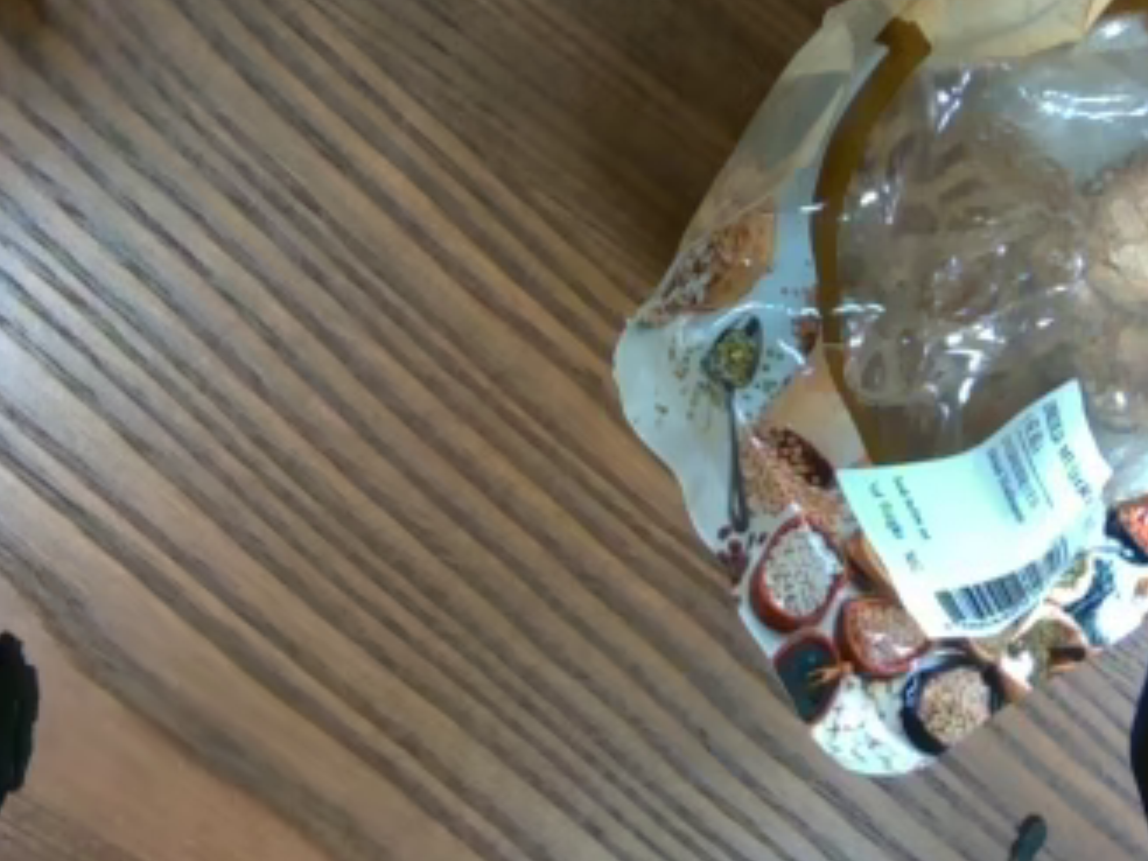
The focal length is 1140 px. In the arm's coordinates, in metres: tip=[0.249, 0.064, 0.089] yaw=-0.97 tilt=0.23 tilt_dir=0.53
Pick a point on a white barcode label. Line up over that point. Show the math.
White barcode label: pixel (985, 516)
Spot straight below the gripper: (560, 357)
Error right in the image ~ 0.065 m
Error up in the image ~ -0.018 m
Image right, in the arm's axes = (cos(yaw), sin(yaw)) = (cos(-0.97), sin(-0.97)) = (0.565, -0.825)
Image up, in the arm's axes = (-sin(yaw), cos(yaw)) = (0.825, 0.565)
Move = error right * image right + error up * image up = 0.065 * (0.565, -0.825) + (-0.018) * (0.825, 0.565) = (0.022, -0.064) m
New position = tip + move = (0.249, 0.064) + (0.022, -0.064) = (0.271, 0.000) m
Distance to move = sqrt(0.022**2 + (-0.064)**2) = 0.068 m
Already lined up (within 0.02 m)? 0.068 >= 0.02, so no
